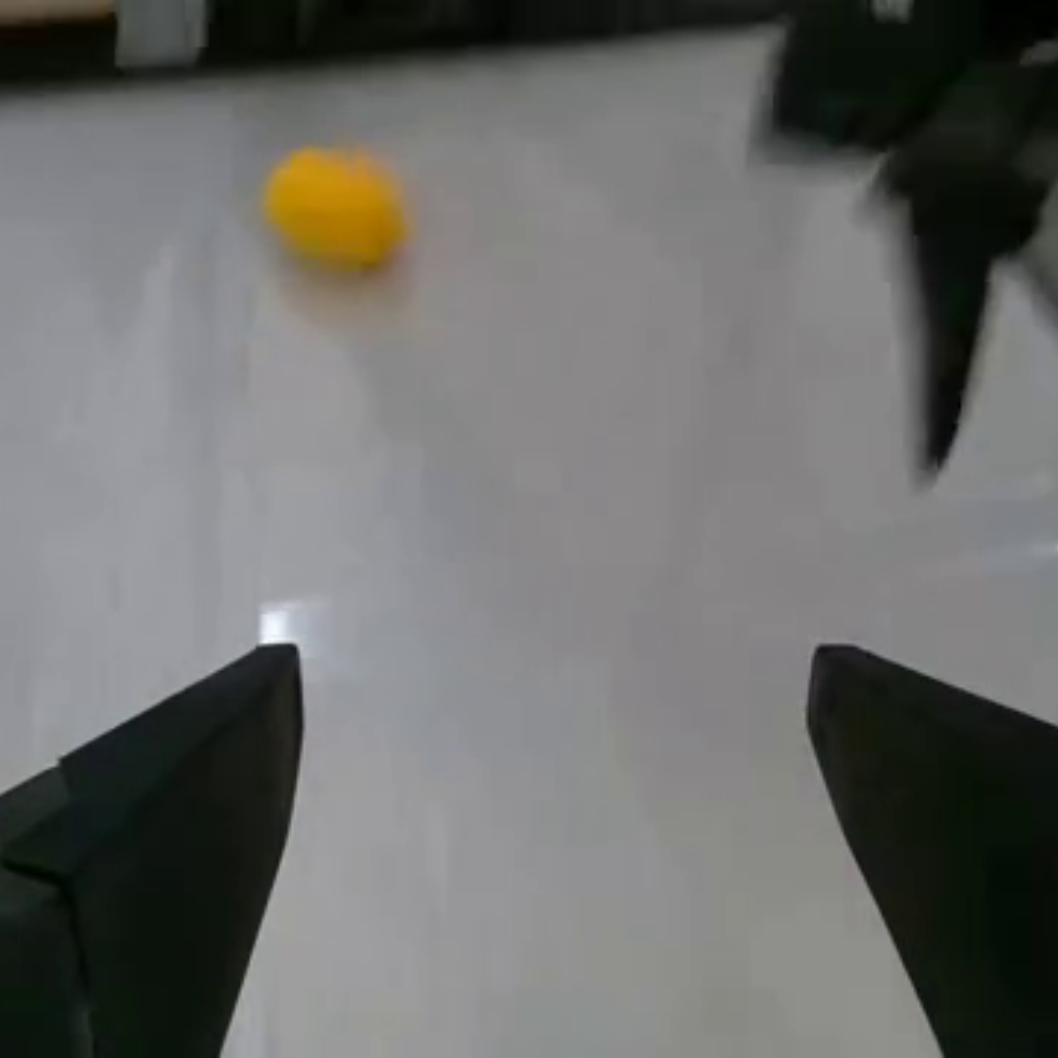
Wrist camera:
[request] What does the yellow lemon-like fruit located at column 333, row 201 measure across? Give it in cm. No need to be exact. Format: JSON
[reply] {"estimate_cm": 6}
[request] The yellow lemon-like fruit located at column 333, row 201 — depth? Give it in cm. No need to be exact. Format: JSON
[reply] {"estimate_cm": 44}
